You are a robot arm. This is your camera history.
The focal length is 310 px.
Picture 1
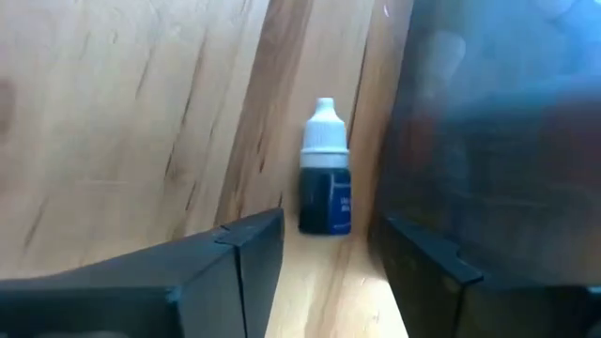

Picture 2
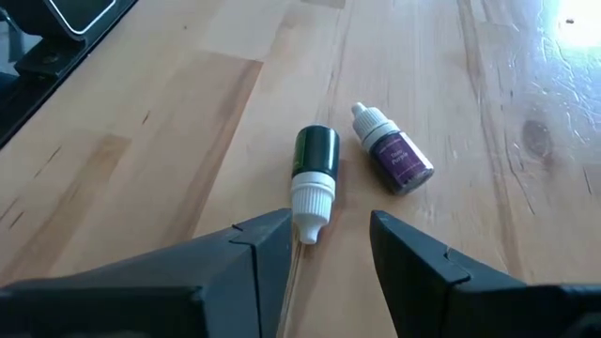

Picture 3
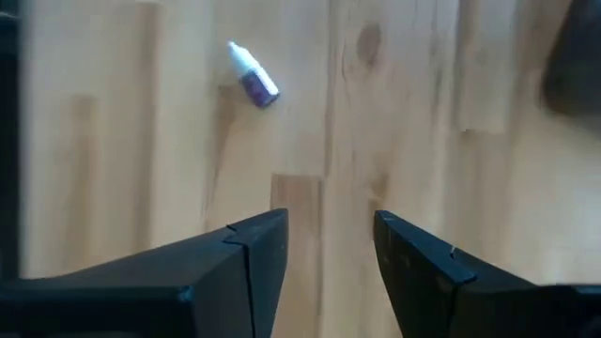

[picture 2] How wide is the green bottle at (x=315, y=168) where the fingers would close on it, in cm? 1.7 cm
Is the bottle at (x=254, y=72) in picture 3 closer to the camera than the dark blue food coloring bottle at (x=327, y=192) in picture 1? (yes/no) No
